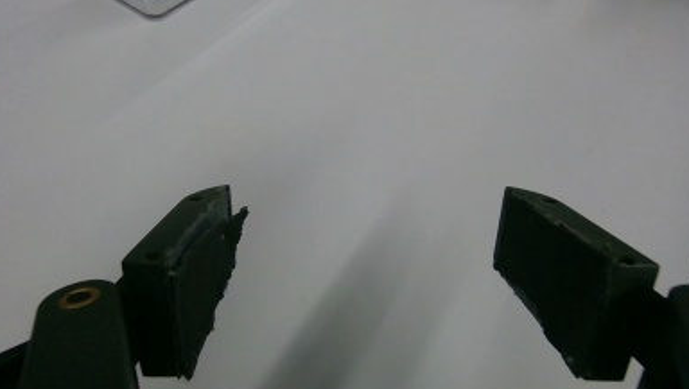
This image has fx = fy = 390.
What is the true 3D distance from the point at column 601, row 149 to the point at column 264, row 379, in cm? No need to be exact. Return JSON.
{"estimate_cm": 21}
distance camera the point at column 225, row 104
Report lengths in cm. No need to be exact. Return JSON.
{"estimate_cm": 20}
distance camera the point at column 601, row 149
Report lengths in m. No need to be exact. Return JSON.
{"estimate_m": 0.22}
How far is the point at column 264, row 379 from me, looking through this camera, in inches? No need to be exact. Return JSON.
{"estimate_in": 5}
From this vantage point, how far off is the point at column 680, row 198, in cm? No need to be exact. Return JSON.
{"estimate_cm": 21}
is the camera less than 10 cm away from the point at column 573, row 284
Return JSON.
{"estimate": true}
